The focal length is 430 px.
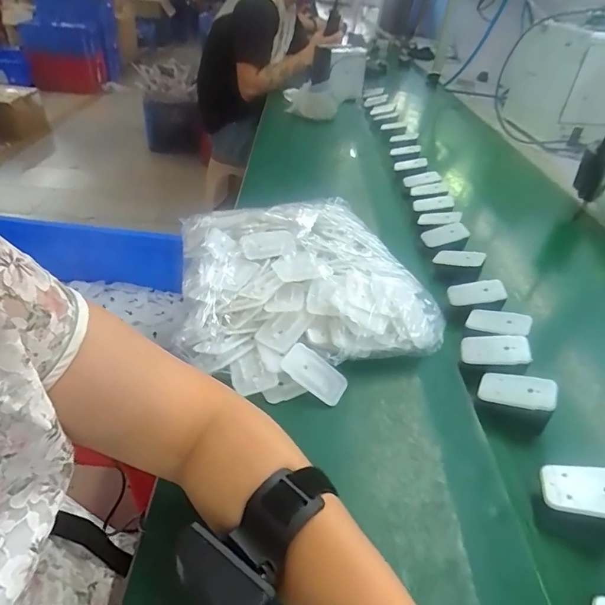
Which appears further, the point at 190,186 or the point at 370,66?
the point at 190,186

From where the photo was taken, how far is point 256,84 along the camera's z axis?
120.5 centimetres

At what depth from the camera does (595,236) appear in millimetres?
777

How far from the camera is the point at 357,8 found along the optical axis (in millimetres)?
2336

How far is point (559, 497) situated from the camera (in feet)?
1.131

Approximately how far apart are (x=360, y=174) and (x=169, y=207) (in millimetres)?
1492

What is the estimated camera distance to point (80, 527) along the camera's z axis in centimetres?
36.3

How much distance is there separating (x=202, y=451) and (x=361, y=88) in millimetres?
1182

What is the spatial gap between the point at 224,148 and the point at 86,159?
112.3 cm

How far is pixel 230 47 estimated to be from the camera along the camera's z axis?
1204 mm

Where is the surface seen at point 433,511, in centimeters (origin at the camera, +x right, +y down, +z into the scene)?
(10.6, 16.8, 34.9)

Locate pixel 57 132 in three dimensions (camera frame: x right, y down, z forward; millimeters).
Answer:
(-1244, -864, 2195)

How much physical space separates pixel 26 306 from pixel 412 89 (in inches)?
67.31

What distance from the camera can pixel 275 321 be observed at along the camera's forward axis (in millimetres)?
469

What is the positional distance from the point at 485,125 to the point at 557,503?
1.058 meters

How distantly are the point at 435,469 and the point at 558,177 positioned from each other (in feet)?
2.841

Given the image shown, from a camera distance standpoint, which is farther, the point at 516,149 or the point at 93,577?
the point at 516,149

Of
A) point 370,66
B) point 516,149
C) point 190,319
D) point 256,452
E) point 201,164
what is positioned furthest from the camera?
point 201,164

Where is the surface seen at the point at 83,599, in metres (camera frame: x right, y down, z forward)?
(-0.163, 0.221, 0.322)

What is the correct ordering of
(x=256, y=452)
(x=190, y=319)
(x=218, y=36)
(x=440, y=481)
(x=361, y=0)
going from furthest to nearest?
(x=361, y=0) → (x=218, y=36) → (x=190, y=319) → (x=440, y=481) → (x=256, y=452)

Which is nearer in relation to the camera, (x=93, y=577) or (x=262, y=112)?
(x=93, y=577)

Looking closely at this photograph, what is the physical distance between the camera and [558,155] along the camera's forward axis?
1032 mm

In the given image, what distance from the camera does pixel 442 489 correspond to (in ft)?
1.199
